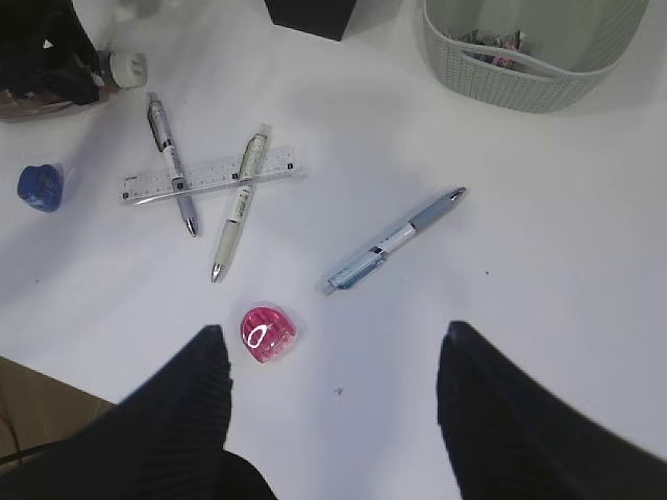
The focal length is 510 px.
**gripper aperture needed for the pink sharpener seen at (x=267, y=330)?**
0.04 m

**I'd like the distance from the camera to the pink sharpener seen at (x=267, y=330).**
0.41 m

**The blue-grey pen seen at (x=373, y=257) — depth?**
0.42 m

